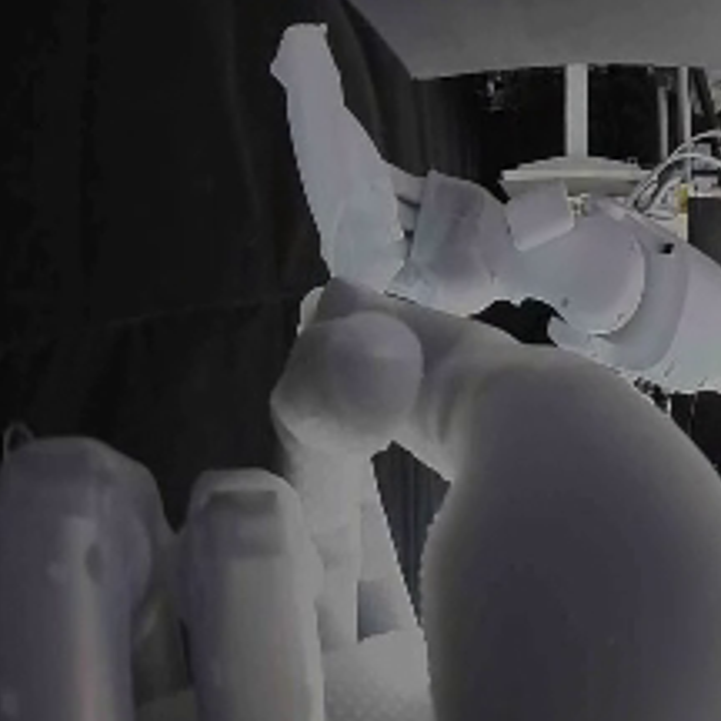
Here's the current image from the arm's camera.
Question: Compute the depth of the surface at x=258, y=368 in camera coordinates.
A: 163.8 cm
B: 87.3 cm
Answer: B

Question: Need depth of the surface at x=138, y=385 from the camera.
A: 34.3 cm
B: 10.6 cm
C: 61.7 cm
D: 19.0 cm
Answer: C

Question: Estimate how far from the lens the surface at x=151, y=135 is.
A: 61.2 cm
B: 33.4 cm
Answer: A

